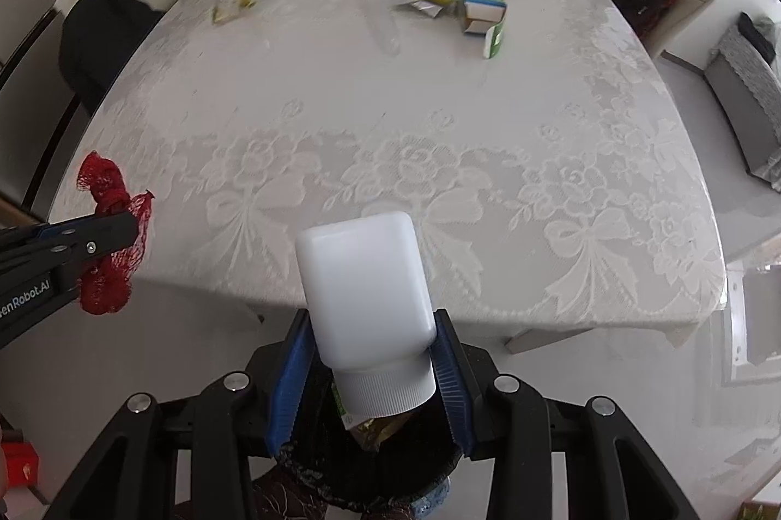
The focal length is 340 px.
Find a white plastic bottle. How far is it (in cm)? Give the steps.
Pixel: (361, 285)
Opposite edges: (314, 332), (431, 305)
Span in the image = √((431 − 314)² + (332 − 305)²) = 120 px
Real span ≈ 3.8 cm
Depth = focal length × real span ÷ span in the image = 340 × 3.8 ÷ 120 = 10.8 cm
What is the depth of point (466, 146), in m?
0.265
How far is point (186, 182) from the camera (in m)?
0.273
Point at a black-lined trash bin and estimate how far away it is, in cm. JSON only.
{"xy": [367, 470], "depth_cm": 44.4}
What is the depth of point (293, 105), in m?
0.295
